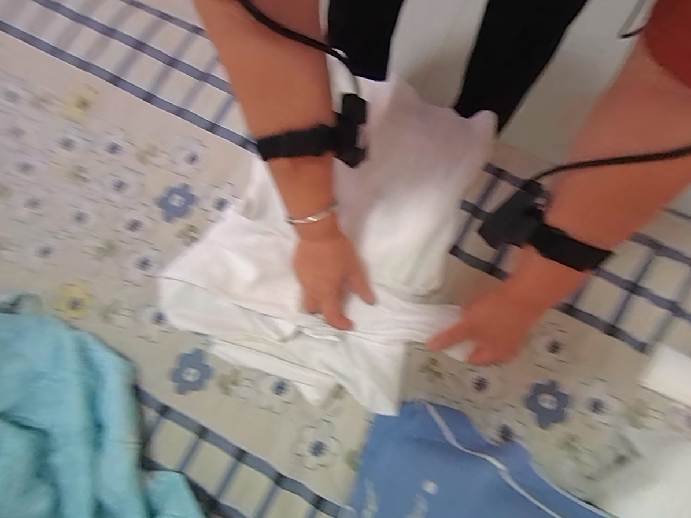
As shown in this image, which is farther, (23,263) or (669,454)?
(23,263)

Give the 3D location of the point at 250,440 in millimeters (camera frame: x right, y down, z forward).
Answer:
(-125, 238, 426)

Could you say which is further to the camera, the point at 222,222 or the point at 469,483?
the point at 222,222

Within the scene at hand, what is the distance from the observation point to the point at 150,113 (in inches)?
20.11

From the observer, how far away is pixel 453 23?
1061 millimetres

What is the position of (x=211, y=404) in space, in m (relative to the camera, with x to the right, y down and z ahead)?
(-0.178, 0.194, 0.434)

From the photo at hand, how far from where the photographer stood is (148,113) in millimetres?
510

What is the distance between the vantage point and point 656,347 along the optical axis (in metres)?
0.425

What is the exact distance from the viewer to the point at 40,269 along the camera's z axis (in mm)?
465

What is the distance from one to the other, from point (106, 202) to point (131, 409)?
0.972 feet

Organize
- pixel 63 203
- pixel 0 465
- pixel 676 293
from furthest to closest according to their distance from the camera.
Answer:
pixel 63 203
pixel 676 293
pixel 0 465

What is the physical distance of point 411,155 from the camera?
46.2 centimetres

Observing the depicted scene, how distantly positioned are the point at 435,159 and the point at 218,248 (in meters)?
0.329

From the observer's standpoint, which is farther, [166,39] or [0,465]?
[166,39]

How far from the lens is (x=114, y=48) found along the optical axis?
1.707ft

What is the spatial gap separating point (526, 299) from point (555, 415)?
0.657 ft

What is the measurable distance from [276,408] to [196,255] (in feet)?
0.768

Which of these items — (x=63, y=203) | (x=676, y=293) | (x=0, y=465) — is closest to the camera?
(x=0, y=465)

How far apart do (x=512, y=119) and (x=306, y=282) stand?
531 mm

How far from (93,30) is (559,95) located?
2.601 ft

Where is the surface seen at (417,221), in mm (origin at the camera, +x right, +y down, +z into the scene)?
(100, -52, 451)

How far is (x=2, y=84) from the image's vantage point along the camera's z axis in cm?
51.7

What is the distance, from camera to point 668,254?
1.430ft
